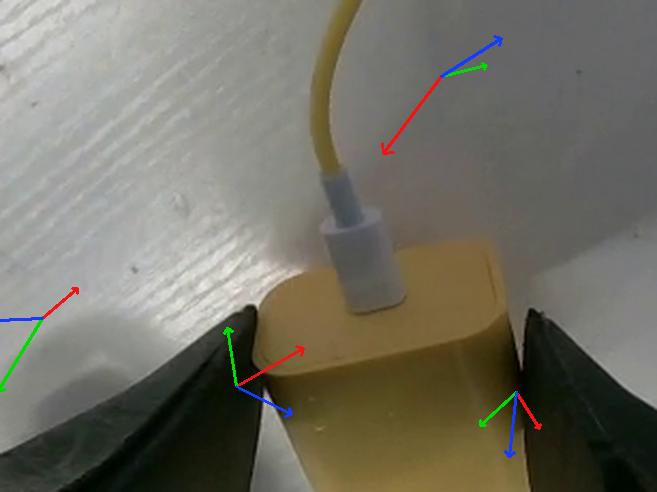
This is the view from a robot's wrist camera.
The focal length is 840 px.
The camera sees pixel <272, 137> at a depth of 15.0 centimeters.
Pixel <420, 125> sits 14.7 centimeters from the camera.
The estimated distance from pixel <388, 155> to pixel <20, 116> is 6.5 centimeters.
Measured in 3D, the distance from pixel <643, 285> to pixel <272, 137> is 7.6 centimeters.
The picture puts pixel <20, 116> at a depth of 15.2 centimeters.
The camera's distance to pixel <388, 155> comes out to 15.0 centimeters.
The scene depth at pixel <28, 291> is 17.1 centimeters.
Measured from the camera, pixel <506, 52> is 13.9 centimeters away.
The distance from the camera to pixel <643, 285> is 15.9 centimeters.
